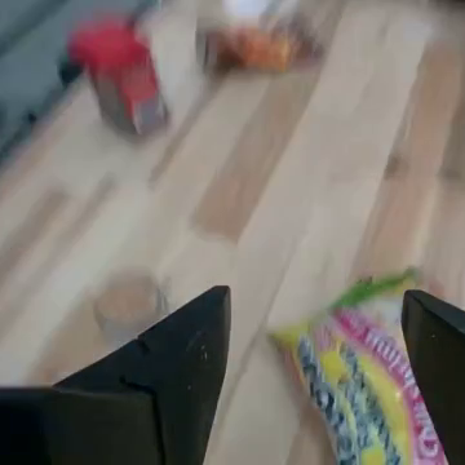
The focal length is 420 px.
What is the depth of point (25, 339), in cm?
28.9
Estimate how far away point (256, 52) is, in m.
0.431
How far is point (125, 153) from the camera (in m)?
0.380
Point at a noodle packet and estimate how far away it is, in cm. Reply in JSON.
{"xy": [344, 348], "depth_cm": 23.8}
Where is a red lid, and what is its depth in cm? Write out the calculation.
Location: (105, 45)
Edges: (71, 55), (138, 36)
Span in pixels = √((138 - 71)² + (55 - 36)²) = 70 px
Real span ≈ 5.7 cm
Depth = focal length × real span / span in pixels = 420 × 5.7 / 70 = 34.2 cm
